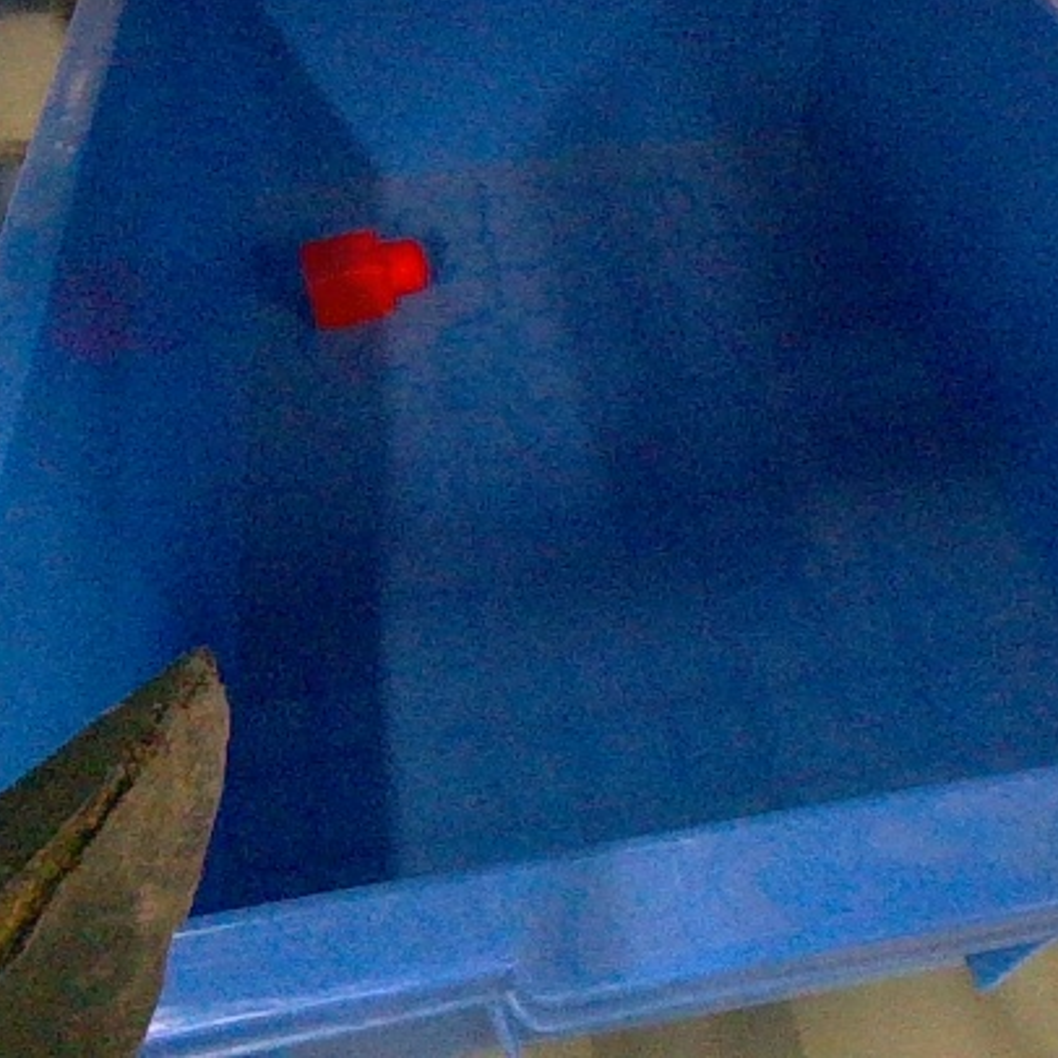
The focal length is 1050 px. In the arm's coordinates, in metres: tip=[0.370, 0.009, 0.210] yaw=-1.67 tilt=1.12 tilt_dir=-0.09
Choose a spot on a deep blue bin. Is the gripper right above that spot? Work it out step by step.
Deep blue bin: at (754, 902)
Spot straight below the gripper: (635, 871)
Offset right in the image ≈ 0.019 m
Offset up in the image ≈ -0.005 m
Image right, in the arm's axes = (cos(yaw), sin(yaw)) = (cos(-1.67), sin(-1.67)) = (-0.099, -0.995)
Image up, in the arm's axes = (-sin(yaw), cos(yaw)) = (0.995, -0.099)
Move = offset right × image right + offset up × image up = 0.019 × (-0.099, -0.995) + (-0.005) × (0.995, -0.099) = (-0.007, -0.018) m
New position = tip + move = (0.370, 0.009) + (-0.007, -0.018) = (0.363, -0.009) m
Distance to move = √((-0.007)² + (-0.018)²) = 0.019 m
Lined up (within 0.02 m)? 0.019 < 0.02, so yes
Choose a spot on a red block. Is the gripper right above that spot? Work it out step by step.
Red block: at (360, 280)
Spot straight below the gripper: (635, 871)
Offset right in the image ≈ -0.118 m
Offset up in the image ≈ 0.309 m
Image right, in the arm's axes = (cos(yaw), sin(yaw)) = (cos(-1.67), sin(-1.67)) = (-0.099, -0.995)
Image up, in the arm's axes = (-sin(yaw), cos(yaw)) = (0.995, -0.099)
Move = offset right × image right + offset up × image up = -0.118 × (-0.099, -0.995) + 0.309 × (0.995, -0.099) = (0.319, 0.087) m
New position = tip + move = (0.370, 0.009) + (0.319, 0.087) = (0.689, 0.096) m
Distance to move = √(0.319² + 0.087²) = 0.331 m
Lined up (within 0.02 m)? 0.331 ≥ 0.02, so no
